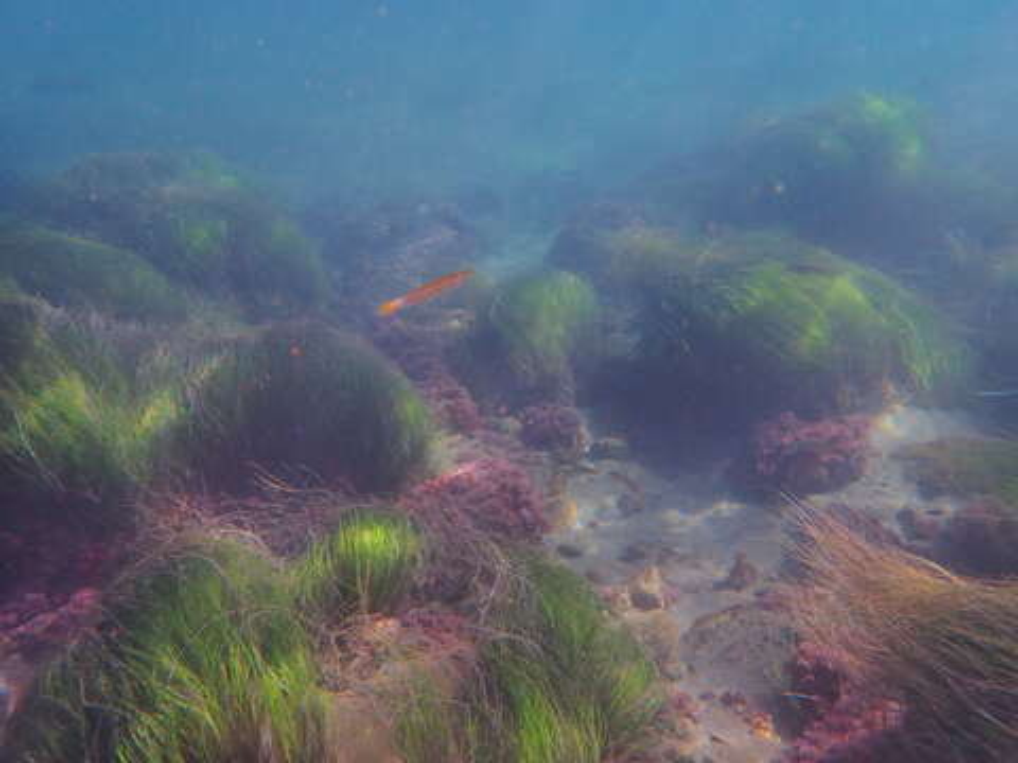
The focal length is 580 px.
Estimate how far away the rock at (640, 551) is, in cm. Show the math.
Edge pixels: (621, 552), (655, 552)
Real size ≈ 31.4 cm
Size in the image = 655 − 621 = 34 px
Depth = focal length × real size ÷ size in the image = 580 × 31.4 ÷ 34 = 535.6 cm
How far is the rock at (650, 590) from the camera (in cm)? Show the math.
Edge pixels: (648, 566), (648, 610)
Real size ≈ 36.2 cm
Size in the image = 610 − 566 = 44 px
Depth = focal length × real size ÷ size in the image = 580 × 36.2 ÷ 44 = 477.2 cm
